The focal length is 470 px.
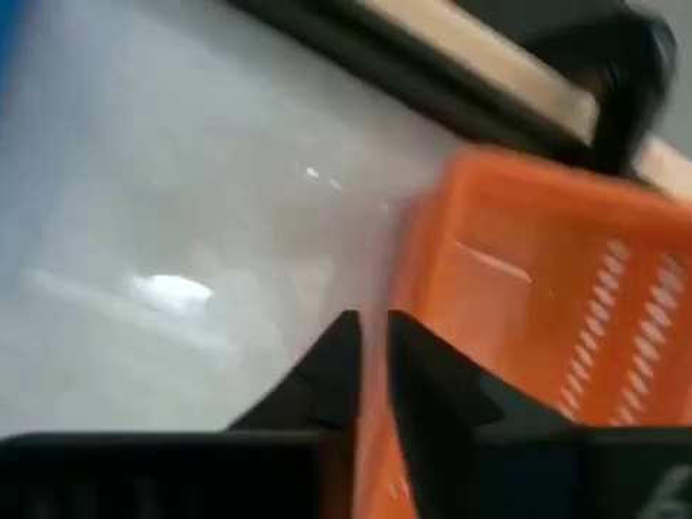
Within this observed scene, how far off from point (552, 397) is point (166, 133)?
20.3 centimetres

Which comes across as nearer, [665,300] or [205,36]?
[205,36]

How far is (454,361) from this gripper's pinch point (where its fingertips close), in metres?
0.032

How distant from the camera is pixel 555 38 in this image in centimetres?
17.8

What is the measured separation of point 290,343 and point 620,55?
16.6 centimetres

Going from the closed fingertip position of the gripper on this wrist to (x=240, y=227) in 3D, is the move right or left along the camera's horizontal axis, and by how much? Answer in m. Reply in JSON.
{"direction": "left", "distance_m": 0.050}

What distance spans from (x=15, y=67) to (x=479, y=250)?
0.614 ft

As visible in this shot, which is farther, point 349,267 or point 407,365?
point 349,267

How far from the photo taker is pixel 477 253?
0.665ft

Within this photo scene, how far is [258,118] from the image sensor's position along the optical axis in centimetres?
17.5

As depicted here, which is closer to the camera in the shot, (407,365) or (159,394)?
(407,365)

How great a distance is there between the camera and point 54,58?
0.527 ft

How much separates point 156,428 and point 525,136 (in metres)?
0.190

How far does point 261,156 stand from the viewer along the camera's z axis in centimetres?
17.8

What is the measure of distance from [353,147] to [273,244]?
1.94 inches

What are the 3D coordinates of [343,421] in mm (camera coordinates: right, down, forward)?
(0, 21, 61)

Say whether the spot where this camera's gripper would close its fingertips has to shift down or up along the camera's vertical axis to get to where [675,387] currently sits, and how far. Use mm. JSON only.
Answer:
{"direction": "down", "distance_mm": 34}

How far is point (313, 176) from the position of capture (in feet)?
0.600

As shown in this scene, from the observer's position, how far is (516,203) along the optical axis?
0.626ft

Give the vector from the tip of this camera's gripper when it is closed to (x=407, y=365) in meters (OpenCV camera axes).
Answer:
(0.002, 0.000, -0.026)

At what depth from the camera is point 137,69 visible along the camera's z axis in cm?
16.6

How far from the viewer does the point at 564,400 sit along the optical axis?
222 mm

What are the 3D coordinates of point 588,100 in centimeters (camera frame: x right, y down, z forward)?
(9.5, -6.3, 18.5)

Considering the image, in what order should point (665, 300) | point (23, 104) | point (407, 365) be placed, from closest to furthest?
point (407, 365) → point (23, 104) → point (665, 300)

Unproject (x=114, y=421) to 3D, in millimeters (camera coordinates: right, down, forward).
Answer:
(-94, 66, 187)

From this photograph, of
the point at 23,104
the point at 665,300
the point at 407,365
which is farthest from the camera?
the point at 665,300
